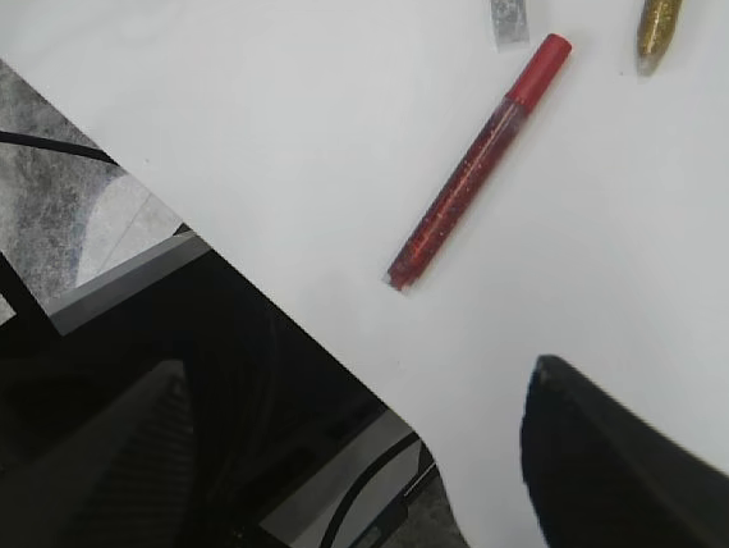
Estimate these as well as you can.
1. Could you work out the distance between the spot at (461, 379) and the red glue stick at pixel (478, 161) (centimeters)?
10.1 centimeters
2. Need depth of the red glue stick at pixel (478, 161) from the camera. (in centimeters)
27.7 centimeters
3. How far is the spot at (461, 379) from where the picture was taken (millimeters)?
296 millimeters
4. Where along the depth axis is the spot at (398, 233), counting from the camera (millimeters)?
300 millimeters
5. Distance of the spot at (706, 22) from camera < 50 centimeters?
yes
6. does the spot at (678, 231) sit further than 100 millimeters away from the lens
yes
